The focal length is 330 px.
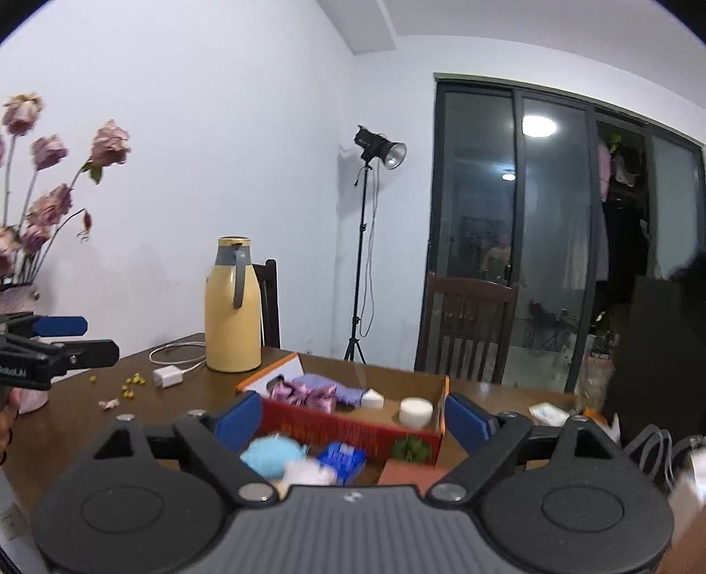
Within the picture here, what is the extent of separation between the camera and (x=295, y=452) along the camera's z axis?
40.2cm

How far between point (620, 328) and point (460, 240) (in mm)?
1854

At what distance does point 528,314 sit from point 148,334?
217.5 centimetres

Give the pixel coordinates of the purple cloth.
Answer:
(341,391)

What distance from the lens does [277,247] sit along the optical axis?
146.8 centimetres

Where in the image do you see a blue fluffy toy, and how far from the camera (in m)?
[272,455], 0.388 m

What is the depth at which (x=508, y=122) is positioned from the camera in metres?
1.78

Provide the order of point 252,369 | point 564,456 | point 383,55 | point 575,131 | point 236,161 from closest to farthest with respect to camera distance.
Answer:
1. point 564,456
2. point 252,369
3. point 236,161
4. point 575,131
5. point 383,55

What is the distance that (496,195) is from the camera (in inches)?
76.21

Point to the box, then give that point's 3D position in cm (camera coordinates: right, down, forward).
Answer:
[353,431], at (-0.1, 15.7, 44.1)

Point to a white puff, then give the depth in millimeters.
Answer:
[415,411], 553 millimeters

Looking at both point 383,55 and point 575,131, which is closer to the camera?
point 575,131

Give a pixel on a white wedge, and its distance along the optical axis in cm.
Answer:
(373, 400), 61.5 cm

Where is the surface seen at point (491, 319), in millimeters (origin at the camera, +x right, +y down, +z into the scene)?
(724, 2, 1630)

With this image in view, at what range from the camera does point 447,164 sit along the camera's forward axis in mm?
1989

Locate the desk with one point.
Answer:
(81,434)

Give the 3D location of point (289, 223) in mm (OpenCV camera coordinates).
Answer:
(-321, -471, 1543)

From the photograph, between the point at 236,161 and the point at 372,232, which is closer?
the point at 236,161

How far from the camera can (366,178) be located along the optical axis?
1.86m

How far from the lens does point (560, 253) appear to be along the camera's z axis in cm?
187.0

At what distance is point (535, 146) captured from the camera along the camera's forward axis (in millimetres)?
1756

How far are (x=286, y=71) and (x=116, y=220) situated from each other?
3.624 ft

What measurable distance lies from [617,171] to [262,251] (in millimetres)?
3019
